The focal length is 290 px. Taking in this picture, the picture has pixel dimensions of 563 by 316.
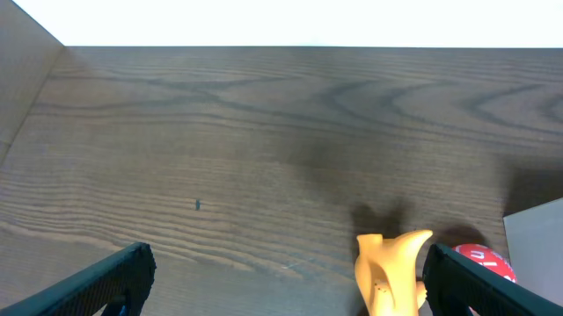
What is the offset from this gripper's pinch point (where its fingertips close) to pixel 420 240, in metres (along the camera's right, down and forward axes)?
(0.135, 0.047, 0.184)

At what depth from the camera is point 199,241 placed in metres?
0.371

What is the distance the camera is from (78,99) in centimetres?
50.0

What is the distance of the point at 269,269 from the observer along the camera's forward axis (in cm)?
34.6

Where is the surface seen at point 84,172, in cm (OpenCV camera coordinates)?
(-30.8, 2.2, 43.9)

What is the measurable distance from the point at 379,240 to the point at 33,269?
1.505 ft

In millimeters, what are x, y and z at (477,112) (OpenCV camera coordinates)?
(262, -62, 383)

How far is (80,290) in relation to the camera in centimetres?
6.7

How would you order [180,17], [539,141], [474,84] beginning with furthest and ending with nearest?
1. [180,17]
2. [474,84]
3. [539,141]

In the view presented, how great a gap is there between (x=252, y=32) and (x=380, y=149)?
27.6 cm

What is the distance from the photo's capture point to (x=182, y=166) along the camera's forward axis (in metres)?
0.418

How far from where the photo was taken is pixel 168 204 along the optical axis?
398mm

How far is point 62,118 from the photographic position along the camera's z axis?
1.603 ft

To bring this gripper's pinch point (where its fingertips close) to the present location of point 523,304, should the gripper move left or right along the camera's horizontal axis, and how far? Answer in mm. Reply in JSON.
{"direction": "right", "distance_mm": 51}

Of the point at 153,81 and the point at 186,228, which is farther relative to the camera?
the point at 153,81

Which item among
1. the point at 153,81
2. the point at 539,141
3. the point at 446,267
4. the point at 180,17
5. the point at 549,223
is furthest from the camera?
the point at 153,81

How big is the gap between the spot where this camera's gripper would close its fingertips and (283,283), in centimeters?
26.8

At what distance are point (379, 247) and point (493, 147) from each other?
8.49 inches

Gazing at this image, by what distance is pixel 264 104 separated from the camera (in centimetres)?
43.8

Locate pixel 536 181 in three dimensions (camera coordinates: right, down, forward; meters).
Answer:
(0.304, 0.028, 0.340)

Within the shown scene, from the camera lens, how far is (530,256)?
0.918ft

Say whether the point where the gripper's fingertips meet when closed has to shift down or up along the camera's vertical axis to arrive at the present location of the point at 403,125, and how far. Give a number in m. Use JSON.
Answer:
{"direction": "up", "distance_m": 0.080}

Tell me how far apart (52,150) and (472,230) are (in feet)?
2.045

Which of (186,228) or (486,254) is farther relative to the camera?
(186,228)

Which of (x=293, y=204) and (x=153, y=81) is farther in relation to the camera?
(x=153, y=81)

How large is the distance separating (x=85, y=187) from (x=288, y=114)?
0.326 metres

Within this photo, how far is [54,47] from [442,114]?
693mm
